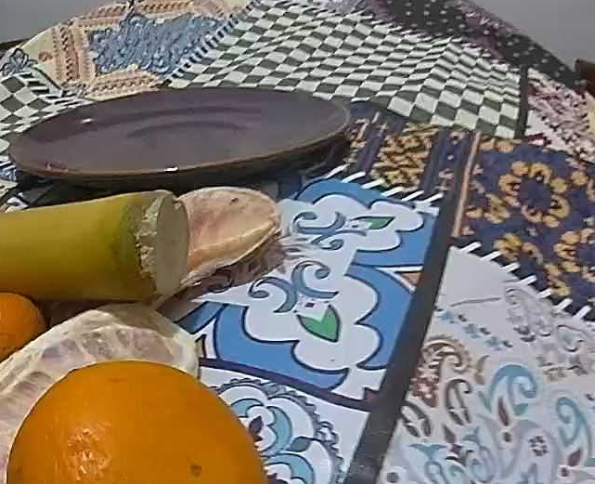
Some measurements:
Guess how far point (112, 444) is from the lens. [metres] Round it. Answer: about 0.11 m
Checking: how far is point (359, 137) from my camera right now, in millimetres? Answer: about 327 mm
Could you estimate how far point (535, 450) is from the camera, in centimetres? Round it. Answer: about 17 cm
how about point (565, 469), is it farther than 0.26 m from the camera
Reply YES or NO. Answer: NO
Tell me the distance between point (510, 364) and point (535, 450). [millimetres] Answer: about 34 mm
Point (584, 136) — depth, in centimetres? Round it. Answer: about 40 cm
